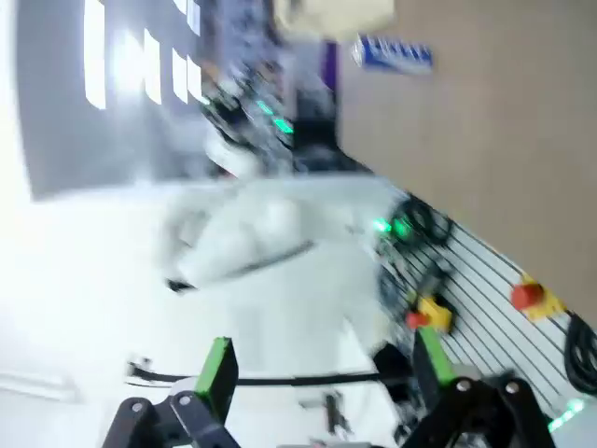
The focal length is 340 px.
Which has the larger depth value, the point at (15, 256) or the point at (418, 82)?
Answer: point at (15, 256)
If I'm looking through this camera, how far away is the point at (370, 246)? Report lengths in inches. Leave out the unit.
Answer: 36.7
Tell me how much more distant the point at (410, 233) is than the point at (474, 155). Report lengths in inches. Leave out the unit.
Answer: 15.8
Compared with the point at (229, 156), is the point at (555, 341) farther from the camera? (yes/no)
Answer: no
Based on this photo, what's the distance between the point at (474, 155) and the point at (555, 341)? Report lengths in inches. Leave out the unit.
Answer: 12.5
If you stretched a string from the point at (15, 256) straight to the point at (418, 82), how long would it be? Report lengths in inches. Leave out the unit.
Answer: 90.8
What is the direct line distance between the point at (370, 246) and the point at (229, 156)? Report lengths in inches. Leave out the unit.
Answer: 20.0
